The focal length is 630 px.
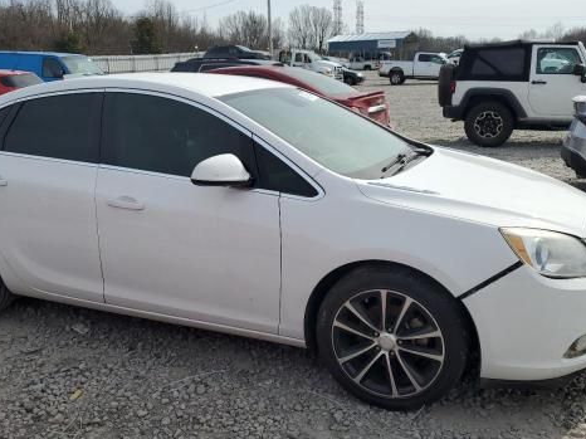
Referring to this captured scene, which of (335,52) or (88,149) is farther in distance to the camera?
(335,52)

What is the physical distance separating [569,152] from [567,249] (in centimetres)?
520

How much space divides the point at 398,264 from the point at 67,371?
78.0 inches

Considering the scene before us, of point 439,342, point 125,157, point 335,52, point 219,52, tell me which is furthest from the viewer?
point 335,52

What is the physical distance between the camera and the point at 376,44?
243 feet

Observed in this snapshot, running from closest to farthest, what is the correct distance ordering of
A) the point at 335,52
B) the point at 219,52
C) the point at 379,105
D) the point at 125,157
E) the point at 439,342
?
the point at 439,342
the point at 125,157
the point at 379,105
the point at 219,52
the point at 335,52

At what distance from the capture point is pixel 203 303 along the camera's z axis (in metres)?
3.40

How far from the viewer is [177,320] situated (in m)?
3.52

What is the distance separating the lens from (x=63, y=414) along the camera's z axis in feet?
10.2

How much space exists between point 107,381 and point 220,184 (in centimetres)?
130

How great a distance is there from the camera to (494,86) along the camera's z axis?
38.8 ft

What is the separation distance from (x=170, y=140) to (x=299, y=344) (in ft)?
4.36

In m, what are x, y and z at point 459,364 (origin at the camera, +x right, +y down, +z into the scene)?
(0.77, 0.67, 2.92)

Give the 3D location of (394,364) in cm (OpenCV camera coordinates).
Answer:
(49, 71, 308)

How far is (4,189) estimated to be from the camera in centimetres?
379

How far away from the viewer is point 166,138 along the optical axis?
11.6ft

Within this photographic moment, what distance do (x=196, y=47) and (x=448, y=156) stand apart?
68.7m

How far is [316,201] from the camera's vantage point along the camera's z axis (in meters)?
3.11

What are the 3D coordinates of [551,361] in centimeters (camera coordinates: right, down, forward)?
(116, 64, 287)

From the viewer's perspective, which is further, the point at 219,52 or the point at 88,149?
the point at 219,52

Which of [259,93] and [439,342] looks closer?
[439,342]

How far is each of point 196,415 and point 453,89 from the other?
1028cm

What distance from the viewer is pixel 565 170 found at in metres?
9.39
